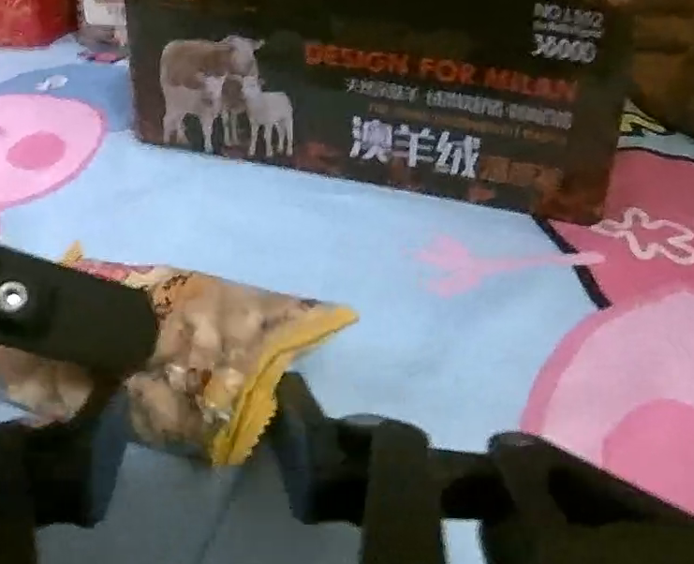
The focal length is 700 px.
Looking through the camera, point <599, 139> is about twenty-three centimetres away.
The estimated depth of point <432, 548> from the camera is seven centimetres.
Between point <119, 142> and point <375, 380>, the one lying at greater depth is point <119, 142>.
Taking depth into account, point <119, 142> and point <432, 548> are twenty-six centimetres apart.
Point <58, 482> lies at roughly nine centimetres from the camera.
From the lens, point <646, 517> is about seven centimetres away.
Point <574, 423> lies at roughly seventeen centimetres from the camera.
